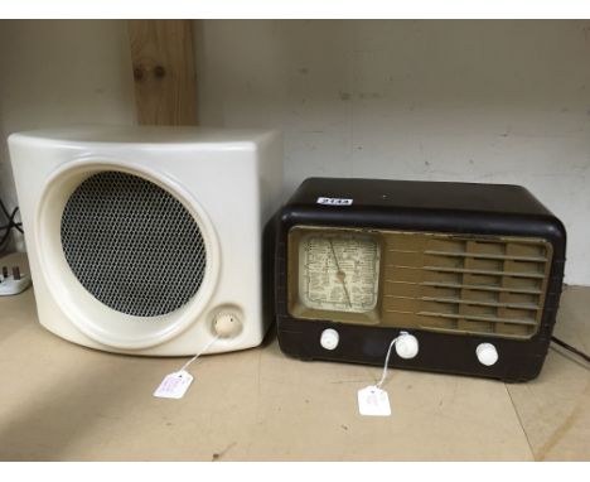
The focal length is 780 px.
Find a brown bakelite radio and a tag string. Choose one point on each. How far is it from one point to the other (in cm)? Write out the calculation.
Brown bakelite radio: pixel (419, 276), depth ~ 82.1 cm
Tag string: pixel (386, 362), depth ~ 85.9 cm
Difference in the image plane ~ 10.1 cm
Depth difference = 85.9 - 82.1 = 3.8 cm
Total distance = sqrt(difference in the image plane**2 + depth difference**2) = sqrt(10.1**2 + 3.8**2) = 10.8 cm
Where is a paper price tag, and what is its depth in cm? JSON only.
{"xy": [174, 385], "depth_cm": 84.9}
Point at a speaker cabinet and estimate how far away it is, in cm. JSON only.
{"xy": [148, 235], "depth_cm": 87.8}
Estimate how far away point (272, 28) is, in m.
1.047
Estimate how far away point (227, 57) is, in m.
1.071
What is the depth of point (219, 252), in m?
0.851
